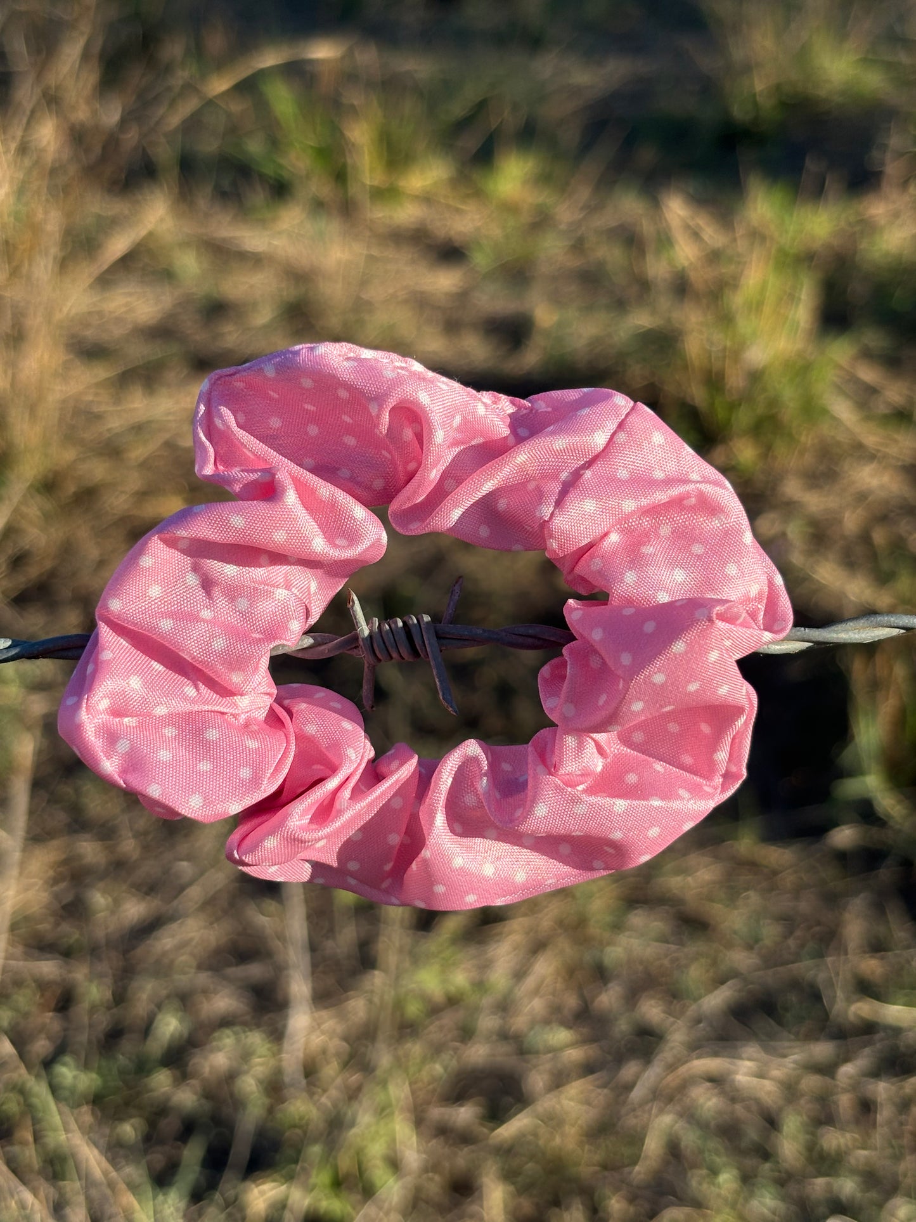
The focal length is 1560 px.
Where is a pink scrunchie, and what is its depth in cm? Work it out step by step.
Position in the image: (475, 490)
Edges: (89, 642), (788, 627)
Span in the image = √((788 − 89)² + (642 − 627)²) = 699 px
Real span ≈ 10.8 cm
Depth = focal length × real span ÷ span in the image = 1560 × 10.8 ÷ 699 = 24.1 cm
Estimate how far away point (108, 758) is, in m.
0.231
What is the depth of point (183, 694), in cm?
23.8
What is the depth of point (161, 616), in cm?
23.3
